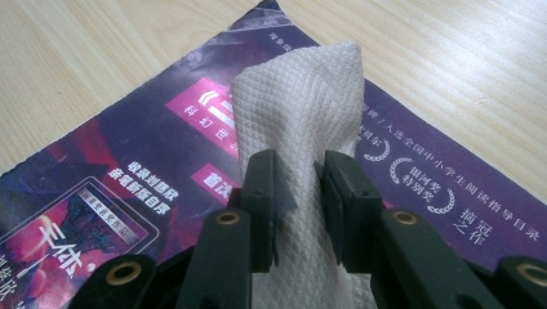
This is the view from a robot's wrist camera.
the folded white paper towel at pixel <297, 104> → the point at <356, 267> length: 0.055 metres
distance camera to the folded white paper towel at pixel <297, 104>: 0.098 metres
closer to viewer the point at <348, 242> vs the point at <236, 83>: the point at <348, 242>
